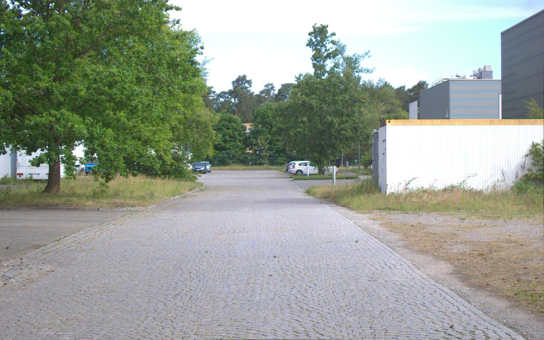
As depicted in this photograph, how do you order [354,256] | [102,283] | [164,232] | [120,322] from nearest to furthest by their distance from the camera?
1. [120,322]
2. [102,283]
3. [354,256]
4. [164,232]

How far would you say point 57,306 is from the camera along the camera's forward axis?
10.3 m

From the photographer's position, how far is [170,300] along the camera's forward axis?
10.7 m

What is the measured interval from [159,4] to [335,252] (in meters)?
20.2

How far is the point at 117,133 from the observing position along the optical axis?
30389 mm

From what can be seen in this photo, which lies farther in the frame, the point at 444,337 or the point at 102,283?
the point at 102,283

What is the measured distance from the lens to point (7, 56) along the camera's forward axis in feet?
111

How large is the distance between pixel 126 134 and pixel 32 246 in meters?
15.8

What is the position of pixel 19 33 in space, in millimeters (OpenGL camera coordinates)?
(-8045, 4247, -31122)

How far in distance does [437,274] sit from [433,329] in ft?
14.4

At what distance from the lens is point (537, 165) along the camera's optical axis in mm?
32106

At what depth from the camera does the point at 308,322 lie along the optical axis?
9.00 m

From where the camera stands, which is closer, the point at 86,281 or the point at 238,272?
the point at 86,281

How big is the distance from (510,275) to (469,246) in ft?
13.1

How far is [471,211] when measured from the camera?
2618cm

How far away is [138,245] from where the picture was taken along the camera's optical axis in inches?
690

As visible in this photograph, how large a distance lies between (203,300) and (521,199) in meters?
20.4

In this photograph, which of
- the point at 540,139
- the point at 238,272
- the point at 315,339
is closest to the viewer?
the point at 315,339

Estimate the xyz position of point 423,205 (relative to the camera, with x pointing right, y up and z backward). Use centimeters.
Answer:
(455, -114, -2877)

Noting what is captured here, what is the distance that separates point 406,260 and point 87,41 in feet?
62.1

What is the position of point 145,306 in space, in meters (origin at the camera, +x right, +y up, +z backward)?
(-1.30, -1.45, -10.11)

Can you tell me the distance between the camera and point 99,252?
16.3m
